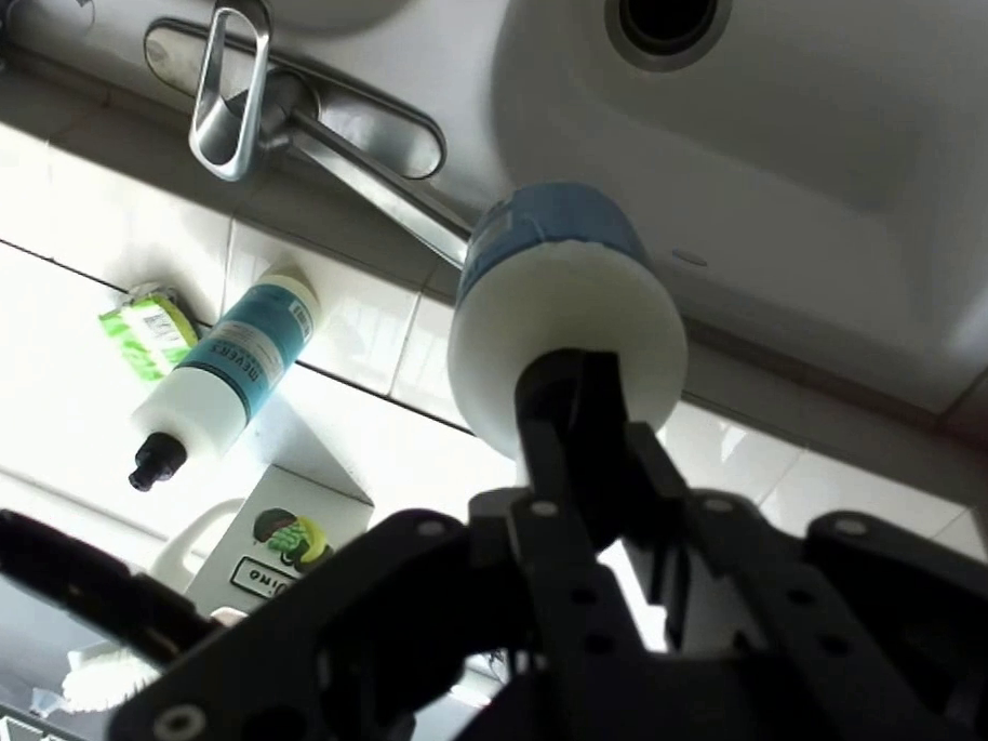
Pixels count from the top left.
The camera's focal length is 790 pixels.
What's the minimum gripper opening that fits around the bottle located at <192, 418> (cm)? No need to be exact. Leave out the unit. 6
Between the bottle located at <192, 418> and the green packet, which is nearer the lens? bottle
